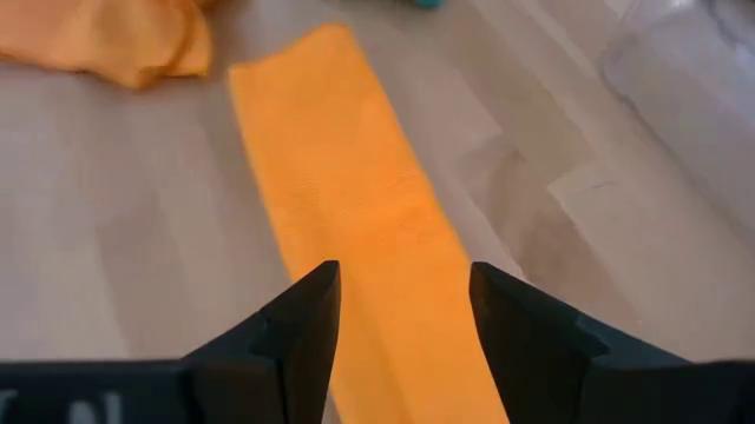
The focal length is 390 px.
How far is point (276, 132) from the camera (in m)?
0.27
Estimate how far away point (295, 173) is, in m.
0.26
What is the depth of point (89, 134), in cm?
28.5
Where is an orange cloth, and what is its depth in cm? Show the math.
Position in the image: (355, 212)
Edge pixels: (290, 269), (443, 214)
Size in the image = sqrt((443 - 290)^2 + (269 - 214)^2) = 163 px
True size ≈ 10.3 cm
Distance from the camera = focal length * true size / size in the image = 390 * 10.3 / 163 = 24.6 cm
